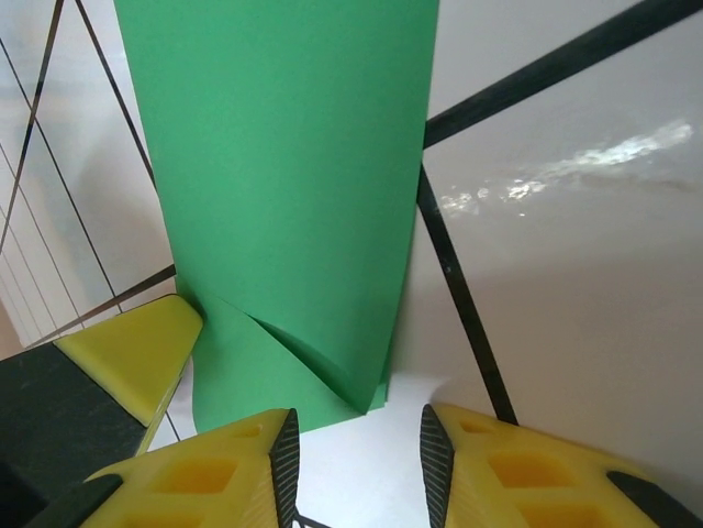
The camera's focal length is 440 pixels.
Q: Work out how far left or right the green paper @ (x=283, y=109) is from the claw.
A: 1.6 centimetres left.
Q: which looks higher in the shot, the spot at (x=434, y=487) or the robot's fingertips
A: The robot's fingertips.
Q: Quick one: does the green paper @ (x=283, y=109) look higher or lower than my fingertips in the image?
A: Higher.
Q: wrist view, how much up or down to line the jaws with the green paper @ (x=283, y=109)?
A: 6.2 centimetres up.
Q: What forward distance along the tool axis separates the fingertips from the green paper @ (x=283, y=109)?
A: About 2.9 centimetres.
